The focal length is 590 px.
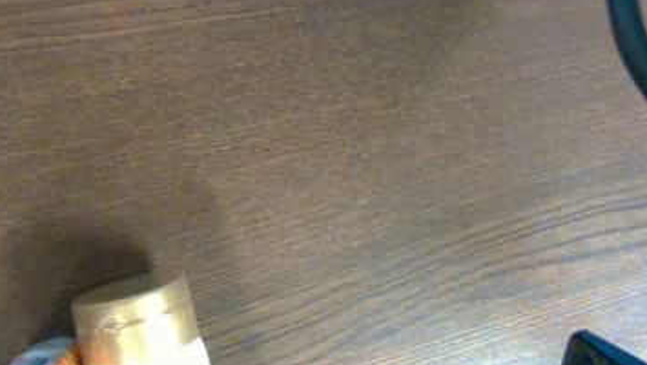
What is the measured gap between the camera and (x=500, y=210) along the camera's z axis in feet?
1.050

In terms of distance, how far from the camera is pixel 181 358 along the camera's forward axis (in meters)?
0.227

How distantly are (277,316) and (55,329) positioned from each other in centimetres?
10.0

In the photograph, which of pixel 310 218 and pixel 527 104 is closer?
pixel 310 218

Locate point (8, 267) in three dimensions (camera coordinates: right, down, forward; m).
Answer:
(-0.137, 0.037, 0.246)

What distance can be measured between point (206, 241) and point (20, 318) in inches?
3.41

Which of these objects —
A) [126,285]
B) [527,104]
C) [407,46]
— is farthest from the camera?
[527,104]

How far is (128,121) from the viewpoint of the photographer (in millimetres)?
263

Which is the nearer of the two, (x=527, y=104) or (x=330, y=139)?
(x=330, y=139)

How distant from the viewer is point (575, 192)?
335 mm

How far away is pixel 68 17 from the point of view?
25.6cm

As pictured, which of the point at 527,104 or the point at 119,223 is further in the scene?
the point at 527,104

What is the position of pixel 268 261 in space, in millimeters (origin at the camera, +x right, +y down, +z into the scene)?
(-27, 37, 281)

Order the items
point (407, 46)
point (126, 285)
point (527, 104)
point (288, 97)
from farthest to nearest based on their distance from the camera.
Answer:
point (527, 104), point (407, 46), point (288, 97), point (126, 285)

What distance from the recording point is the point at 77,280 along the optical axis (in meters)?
0.255

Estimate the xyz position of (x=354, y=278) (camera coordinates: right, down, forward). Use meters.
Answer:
(0.014, 0.047, 0.294)

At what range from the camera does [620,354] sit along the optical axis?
0.296 ft

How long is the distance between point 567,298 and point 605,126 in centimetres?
9.7

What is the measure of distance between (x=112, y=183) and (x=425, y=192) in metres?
0.154

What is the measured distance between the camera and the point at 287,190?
285 millimetres

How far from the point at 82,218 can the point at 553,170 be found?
9.58 inches

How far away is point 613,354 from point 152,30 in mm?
236

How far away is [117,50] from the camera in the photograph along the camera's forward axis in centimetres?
26.3
